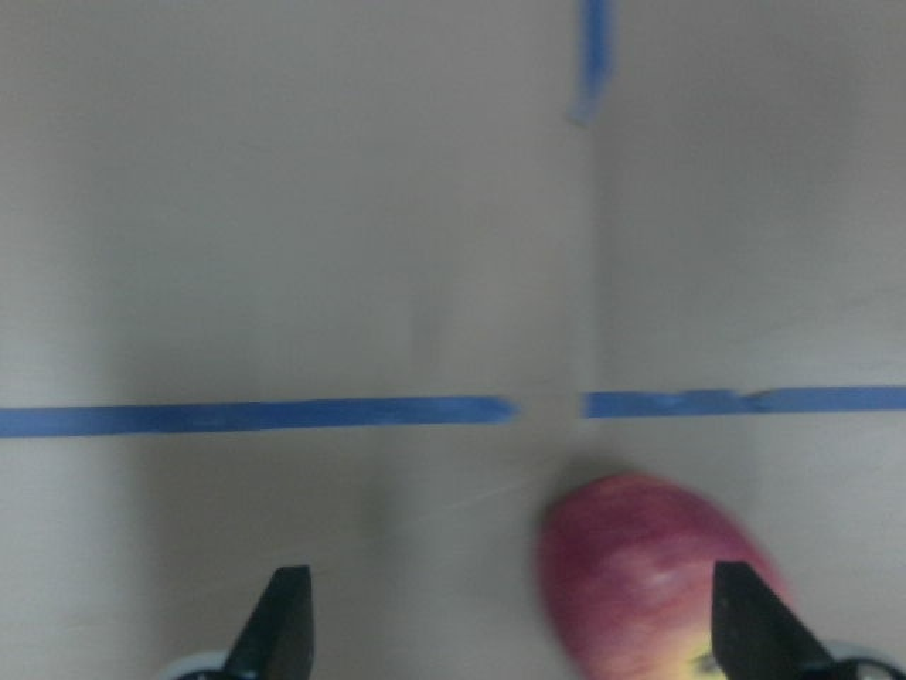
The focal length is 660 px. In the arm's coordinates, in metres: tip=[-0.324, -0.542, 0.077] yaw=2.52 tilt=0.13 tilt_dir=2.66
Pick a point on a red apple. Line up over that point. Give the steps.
Red apple: at (630, 546)
Where the gripper would land: (463, 478)
Gap right in the picture ≈ 0.044 m
Gap up in the picture ≈ -0.008 m
Picture right, in the arm's axes = (cos(yaw), sin(yaw)) = (cos(2.52), sin(2.52)) = (-0.813, 0.582)
Picture up, in the arm's axes = (-sin(yaw), cos(yaw)) = (-0.582, -0.813)
Move = gap right * picture right + gap up * picture up = 0.044 * (-0.813, 0.582) + (-0.008) * (-0.582, -0.813) = (-0.031, 0.032) m
Goal = tip + move = (-0.324, -0.542) + (-0.031, 0.032) = (-0.355, -0.510) m
Length of the move = sqrt((-0.031)^2 + 0.032^2) = 0.045 m
Lined up to begin with (within 0.02 m)? 0.045 >= 0.02, so no
